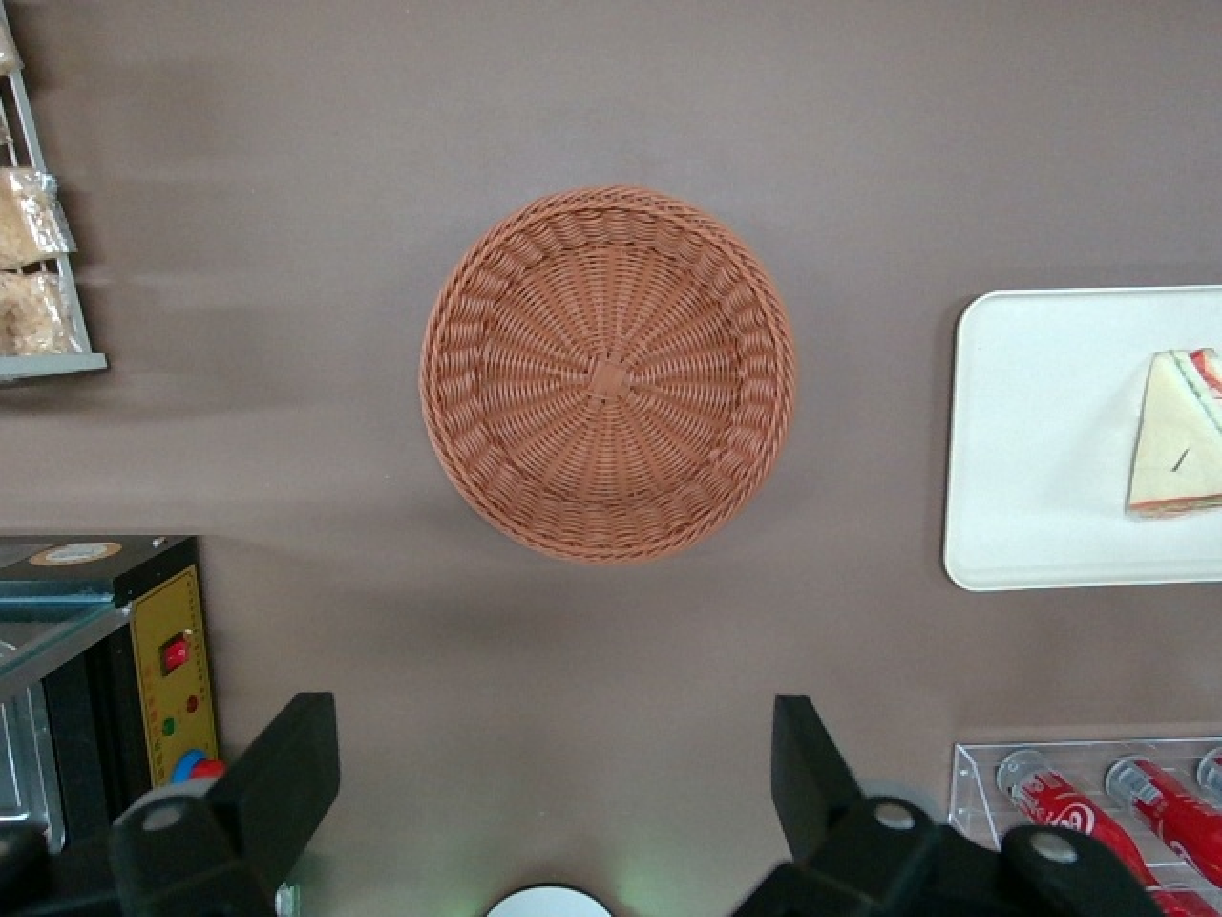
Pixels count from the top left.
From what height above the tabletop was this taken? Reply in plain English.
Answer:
The lens's height over the tabletop is 63.6 cm.
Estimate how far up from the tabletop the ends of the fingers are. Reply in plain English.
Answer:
To bring its tips level with the tabletop, the hand must descend 48.5 cm.
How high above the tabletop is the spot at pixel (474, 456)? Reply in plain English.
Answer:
Measured up from the tabletop, the spot at pixel (474, 456) is at 3.2 cm.
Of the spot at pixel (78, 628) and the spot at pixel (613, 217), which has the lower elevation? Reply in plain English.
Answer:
The one that's lower is the spot at pixel (613, 217).
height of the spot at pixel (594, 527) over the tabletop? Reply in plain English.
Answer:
Relative to the tabletop, the height of the spot at pixel (594, 527) is 3.1 cm.
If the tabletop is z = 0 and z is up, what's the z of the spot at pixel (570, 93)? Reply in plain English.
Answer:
Relative to the tabletop, the height of the spot at pixel (570, 93) is 0.0 cm.
